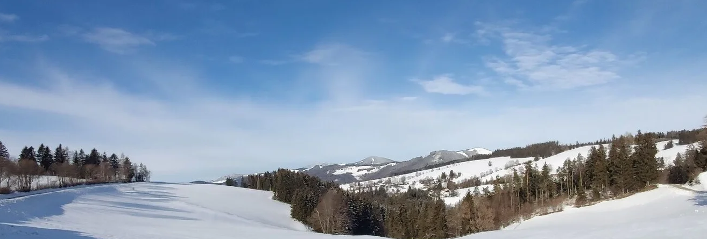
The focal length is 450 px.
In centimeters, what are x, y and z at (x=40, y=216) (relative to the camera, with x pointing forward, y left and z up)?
(2528, 1925, -598)

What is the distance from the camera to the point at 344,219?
201ft

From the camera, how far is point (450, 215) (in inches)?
2477

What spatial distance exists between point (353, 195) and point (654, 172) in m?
41.2

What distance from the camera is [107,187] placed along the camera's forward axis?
2368 inches

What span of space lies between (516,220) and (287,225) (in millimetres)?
30141

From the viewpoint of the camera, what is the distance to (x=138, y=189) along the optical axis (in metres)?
68.5

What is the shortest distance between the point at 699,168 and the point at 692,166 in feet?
4.33

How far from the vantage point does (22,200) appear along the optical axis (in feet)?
97.3

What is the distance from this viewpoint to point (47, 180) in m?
71.4

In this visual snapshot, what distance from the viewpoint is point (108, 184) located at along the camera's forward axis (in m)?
69.0

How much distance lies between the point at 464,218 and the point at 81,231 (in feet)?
153

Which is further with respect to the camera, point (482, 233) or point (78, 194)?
point (78, 194)

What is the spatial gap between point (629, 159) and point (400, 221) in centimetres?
2964

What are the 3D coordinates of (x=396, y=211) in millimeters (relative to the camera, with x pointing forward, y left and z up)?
(65634, -5980, -13306)

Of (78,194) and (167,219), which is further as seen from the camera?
(78,194)

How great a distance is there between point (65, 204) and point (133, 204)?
12748 mm

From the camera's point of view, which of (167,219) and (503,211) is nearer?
(167,219)

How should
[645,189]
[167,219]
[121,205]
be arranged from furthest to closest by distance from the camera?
[645,189] > [121,205] > [167,219]

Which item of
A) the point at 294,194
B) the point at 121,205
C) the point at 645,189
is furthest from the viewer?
the point at 294,194

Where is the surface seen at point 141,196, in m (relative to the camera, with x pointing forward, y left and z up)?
(60.28, 30.13, -10.92)

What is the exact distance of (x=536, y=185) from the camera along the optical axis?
76324 millimetres

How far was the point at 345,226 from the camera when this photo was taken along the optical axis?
61.6m
